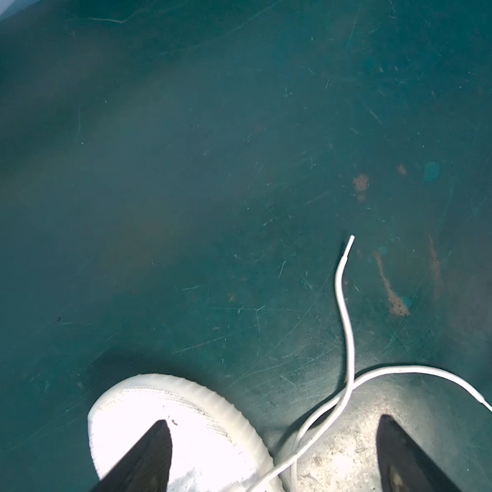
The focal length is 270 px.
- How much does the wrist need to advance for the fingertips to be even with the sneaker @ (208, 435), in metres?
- The along-axis distance from the fingertips to the sneaker @ (208, 435) works out to 0.061 m.
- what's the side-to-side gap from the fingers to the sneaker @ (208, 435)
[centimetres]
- To line the gripper up with the sneaker @ (208, 435), it needs to move 4.2 cm to the left.
